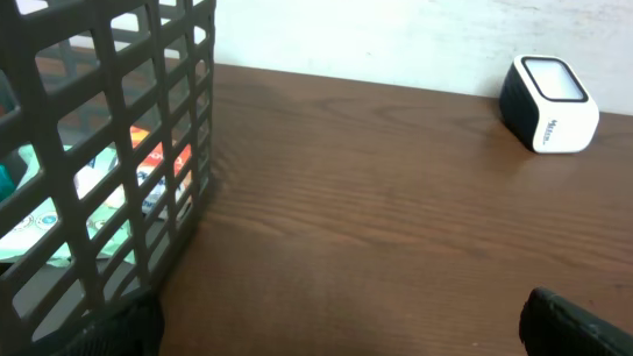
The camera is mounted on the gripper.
From the viewpoint of this photo, the point at (97, 78) is 141 millimeters away.
Going straight from the point at (114, 107) to the point at (61, 95) covers 29 millimeters.
Of the two, the point at (297, 7) and the point at (585, 255), the one nearest the camera is the point at (585, 255).
The distance between the lens and the point at (61, 95) is 125 millimeters.
Along the camera's viewing axis, the point at (189, 139) is 249 millimeters out.
The distance from the camera to the point at (114, 107) is 154 millimeters.
